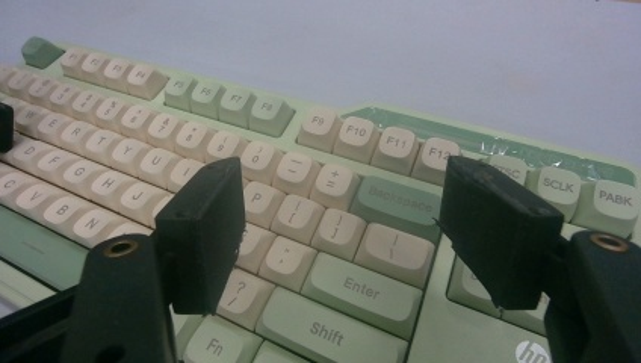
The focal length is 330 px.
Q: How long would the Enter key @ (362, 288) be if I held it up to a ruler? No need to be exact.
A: 4 cm
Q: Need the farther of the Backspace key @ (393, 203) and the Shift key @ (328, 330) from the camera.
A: the Backspace key
